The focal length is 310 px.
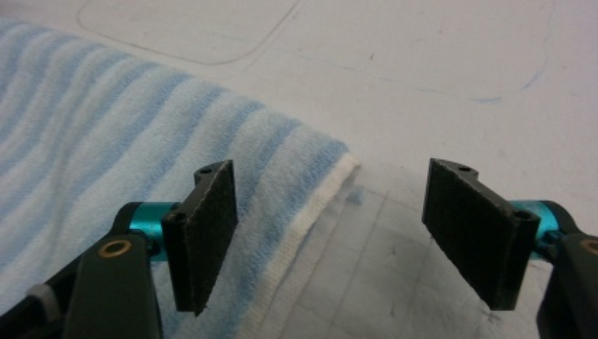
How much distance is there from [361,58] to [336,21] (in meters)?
0.033

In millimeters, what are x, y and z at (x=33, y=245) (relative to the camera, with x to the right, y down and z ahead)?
(-92, 26, 106)

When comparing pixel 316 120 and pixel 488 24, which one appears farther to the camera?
pixel 488 24

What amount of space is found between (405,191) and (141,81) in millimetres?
128

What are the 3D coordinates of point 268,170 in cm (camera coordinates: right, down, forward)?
(-0.9, 0.0, 9.6)

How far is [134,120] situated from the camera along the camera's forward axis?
0.428 feet

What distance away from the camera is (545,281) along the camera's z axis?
3.75 inches

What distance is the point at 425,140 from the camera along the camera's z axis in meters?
0.127

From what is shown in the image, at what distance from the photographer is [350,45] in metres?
0.159

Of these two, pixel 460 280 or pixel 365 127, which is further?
pixel 365 127

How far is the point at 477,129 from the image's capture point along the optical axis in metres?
0.127

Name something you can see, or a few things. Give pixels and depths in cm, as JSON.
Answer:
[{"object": "white mat", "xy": [453, 78], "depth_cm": 14.1}]

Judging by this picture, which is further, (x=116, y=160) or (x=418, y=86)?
(x=418, y=86)

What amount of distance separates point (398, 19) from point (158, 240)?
16.3cm

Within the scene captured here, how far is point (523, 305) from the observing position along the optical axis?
94 mm

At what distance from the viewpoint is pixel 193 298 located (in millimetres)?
65

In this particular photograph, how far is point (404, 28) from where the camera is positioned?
162 millimetres

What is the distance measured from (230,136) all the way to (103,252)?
5.5 cm
